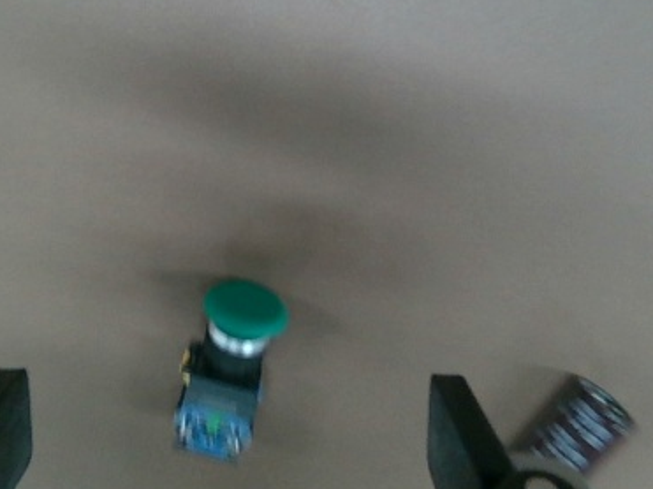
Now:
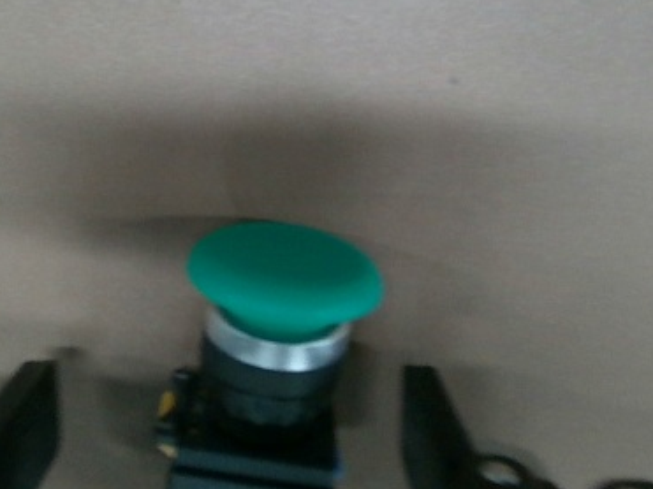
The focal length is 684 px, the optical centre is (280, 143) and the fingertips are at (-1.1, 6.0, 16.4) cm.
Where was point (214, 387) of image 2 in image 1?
[208, 354]
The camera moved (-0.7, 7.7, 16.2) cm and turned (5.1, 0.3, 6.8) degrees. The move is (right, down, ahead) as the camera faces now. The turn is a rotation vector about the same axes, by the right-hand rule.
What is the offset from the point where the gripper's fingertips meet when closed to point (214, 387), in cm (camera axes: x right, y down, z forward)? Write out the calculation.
Match in image 1: (208, 354)
Lens distortion: too large to triangulate
Depth by eye: about 13.5 cm
Right of the camera = (x - centre x) * depth / focal length = (214 - 280) * 13.5 / 684 = -1.3 cm
Down from the camera = (y - centre y) * depth / focal length = (387 - 143) * 13.5 / 684 = 4.8 cm
Offset = (right, down, depth) - fingertips = (-1.3, 4.8, 13.5) - (-1.1, 6.0, 16.4) = (-0.2, -1.2, -2.9) cm
If I closed now, would that point be between the fingertips? maybe
